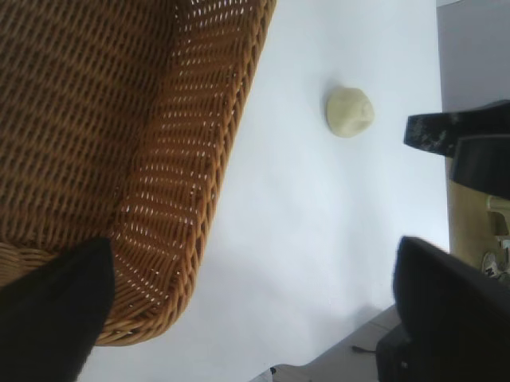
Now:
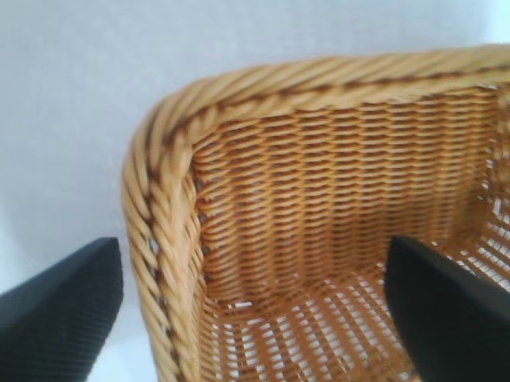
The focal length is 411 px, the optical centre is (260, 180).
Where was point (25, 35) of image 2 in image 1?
out of view
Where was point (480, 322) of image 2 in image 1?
on the gripper
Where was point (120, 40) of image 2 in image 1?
out of view
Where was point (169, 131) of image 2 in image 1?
out of view
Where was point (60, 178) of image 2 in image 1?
out of view
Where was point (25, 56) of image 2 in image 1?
out of view
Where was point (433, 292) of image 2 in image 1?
on the gripper
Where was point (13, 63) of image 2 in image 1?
out of view
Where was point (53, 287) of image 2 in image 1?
on the gripper
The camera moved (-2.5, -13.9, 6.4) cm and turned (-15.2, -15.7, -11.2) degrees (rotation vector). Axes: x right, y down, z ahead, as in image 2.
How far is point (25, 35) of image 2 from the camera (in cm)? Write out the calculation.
Match in image 1: out of view, so can't triangulate
Depth by eye ~ 17.4 cm
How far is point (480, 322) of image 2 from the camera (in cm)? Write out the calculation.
Match in image 1: it moves with the camera, so can't triangulate
Depth by eye ~ 7.8 cm
